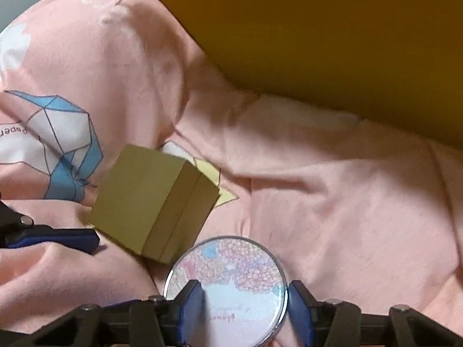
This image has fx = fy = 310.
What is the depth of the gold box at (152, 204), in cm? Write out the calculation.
Physical span: about 6.0 cm
Opposite edges: (126, 249), (180, 157)
Span in the image = sqrt((180 - 126)^2 + (249 - 157)^2) = 107 px
Depth = focal length * physical span / span in the image = 310 * 6.0 / 107 = 17.4 cm
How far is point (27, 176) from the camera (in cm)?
15.5
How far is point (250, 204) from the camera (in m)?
0.194
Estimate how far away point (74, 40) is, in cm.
16.6
